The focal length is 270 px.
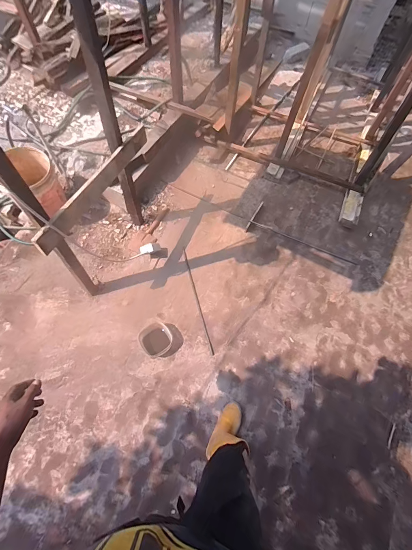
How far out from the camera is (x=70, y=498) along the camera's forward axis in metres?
1.096

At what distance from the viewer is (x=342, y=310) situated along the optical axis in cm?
153.7

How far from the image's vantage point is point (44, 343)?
4.522 ft

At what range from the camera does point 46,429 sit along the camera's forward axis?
3.931ft

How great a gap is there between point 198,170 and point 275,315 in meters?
1.193

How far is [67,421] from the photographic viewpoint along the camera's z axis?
122.4cm

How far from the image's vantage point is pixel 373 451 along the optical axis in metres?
1.205

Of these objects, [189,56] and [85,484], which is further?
[189,56]

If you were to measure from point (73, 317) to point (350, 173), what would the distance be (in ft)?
6.778

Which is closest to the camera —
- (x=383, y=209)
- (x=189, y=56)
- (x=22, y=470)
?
(x=22, y=470)

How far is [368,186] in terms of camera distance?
185.1 cm

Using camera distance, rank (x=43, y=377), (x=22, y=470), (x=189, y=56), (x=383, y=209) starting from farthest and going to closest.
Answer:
(x=189, y=56), (x=383, y=209), (x=43, y=377), (x=22, y=470)

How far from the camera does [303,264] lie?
5.474ft

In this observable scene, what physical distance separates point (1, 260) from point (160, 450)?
1.346 metres

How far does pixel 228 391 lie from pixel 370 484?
2.249ft

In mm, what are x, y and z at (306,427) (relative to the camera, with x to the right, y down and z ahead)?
(461, 695, 1245)

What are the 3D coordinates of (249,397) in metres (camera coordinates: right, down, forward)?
(0.207, 0.584, 1.305)

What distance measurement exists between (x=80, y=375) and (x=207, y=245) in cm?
99.9

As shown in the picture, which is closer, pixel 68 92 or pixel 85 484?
pixel 85 484

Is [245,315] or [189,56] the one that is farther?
[189,56]

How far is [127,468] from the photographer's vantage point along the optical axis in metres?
1.154

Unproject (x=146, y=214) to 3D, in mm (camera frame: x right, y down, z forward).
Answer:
(-392, -395, 1785)

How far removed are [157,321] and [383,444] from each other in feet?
3.911
